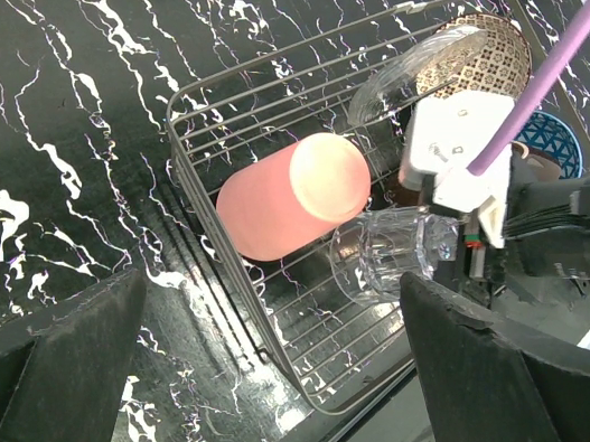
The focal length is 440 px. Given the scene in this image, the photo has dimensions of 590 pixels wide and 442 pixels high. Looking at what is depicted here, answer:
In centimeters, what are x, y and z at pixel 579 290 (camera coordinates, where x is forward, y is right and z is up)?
(57.2, 36.8, -9.0)

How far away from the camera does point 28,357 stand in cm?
7.7

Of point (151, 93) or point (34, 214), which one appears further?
point (151, 93)

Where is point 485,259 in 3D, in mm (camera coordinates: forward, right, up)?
(233, 100, -20)

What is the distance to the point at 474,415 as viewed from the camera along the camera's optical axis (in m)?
0.098

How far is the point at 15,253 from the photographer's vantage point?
1.100ft

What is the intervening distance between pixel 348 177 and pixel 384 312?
0.716ft

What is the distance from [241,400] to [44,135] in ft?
0.934

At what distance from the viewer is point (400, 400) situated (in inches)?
17.42

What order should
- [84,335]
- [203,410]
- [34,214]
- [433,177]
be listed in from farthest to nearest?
[203,410] > [34,214] > [433,177] > [84,335]

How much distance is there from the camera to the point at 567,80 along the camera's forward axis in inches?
26.19

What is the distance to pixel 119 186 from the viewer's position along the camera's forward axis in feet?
1.238

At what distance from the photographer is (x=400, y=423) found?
1.432ft

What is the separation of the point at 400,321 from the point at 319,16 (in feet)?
1.163

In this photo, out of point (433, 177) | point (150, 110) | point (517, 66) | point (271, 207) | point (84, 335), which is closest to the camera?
point (84, 335)

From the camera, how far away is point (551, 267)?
23.8cm

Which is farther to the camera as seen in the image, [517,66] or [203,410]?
[517,66]

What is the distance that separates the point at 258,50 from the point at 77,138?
0.672ft

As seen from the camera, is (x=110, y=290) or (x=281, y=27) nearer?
(x=110, y=290)

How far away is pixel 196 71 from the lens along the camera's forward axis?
0.429 meters

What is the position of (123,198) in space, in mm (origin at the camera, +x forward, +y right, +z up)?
(377, -150, 20)

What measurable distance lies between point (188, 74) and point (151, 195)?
129 mm

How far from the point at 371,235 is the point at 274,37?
0.848ft
